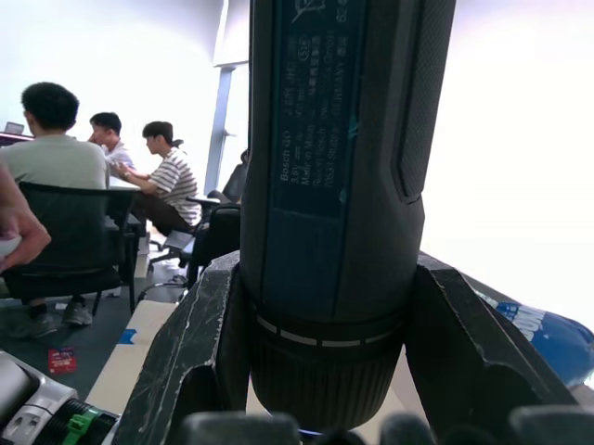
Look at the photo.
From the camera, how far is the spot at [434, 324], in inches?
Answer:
2.7in
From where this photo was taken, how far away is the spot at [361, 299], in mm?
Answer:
68mm
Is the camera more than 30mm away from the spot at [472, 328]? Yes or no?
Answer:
yes
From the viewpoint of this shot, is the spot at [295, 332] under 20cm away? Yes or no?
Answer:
yes
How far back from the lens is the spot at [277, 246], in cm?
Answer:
6.7cm
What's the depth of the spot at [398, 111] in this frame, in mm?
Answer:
59mm
